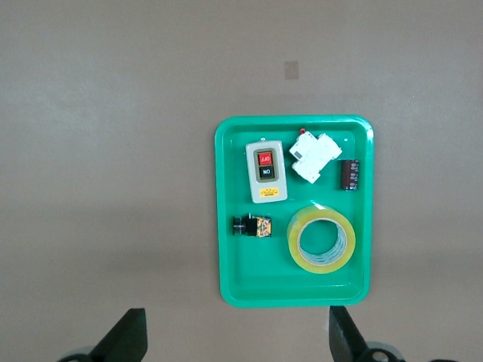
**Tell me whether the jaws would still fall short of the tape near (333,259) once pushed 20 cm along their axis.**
yep

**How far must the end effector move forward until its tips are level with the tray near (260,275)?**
about 0.399 m

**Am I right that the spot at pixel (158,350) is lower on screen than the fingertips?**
yep

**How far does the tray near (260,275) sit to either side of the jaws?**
0.013 m right

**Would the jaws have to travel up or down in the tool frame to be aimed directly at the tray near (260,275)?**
down

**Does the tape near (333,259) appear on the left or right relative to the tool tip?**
right

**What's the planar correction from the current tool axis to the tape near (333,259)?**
0.136 m right, then 0.078 m down

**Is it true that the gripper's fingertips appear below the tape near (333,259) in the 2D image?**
yep

